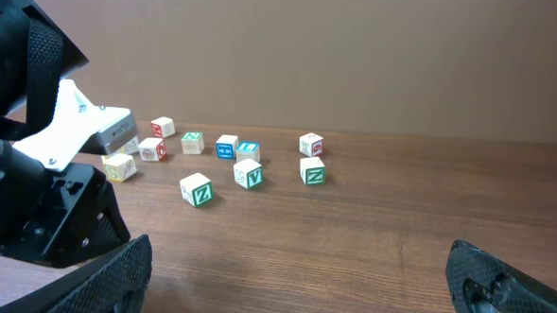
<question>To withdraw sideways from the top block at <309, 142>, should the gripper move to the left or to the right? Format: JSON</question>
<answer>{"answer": "left"}</answer>
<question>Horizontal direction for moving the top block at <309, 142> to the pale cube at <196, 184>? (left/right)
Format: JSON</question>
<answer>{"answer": "left"}</answer>
